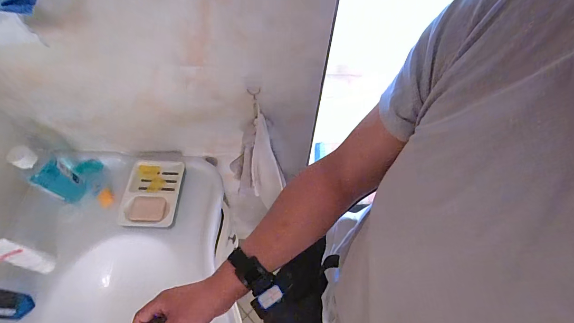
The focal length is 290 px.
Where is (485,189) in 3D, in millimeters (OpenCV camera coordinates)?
(143, 20, 212)

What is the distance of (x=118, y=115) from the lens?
0.660m

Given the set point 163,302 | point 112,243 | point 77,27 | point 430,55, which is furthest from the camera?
point 112,243

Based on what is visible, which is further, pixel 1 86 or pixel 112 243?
pixel 112 243

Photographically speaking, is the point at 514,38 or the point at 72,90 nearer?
the point at 514,38

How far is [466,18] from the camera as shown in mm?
229

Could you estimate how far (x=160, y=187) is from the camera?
2.489ft

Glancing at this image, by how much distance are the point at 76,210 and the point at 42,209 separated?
6.8cm

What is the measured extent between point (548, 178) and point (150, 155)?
817mm

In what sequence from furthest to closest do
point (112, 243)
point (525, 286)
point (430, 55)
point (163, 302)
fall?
point (112, 243), point (163, 302), point (430, 55), point (525, 286)

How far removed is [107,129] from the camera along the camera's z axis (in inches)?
27.70

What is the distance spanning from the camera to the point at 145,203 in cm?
70.2

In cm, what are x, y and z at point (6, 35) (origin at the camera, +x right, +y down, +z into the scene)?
(-42.3, -19.1, 44.3)

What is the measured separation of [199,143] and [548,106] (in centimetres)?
70.3

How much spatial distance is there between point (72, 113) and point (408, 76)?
695 millimetres

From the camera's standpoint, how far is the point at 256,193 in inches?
32.09

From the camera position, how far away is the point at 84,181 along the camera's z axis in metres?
0.745

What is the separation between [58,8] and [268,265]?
0.508 metres

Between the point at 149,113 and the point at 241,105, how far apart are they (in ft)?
0.697

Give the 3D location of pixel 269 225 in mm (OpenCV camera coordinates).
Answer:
(-25, 92, 422)

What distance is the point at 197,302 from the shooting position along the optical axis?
42.5 cm

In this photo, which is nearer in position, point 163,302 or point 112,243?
point 163,302

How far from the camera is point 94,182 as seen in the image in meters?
0.757
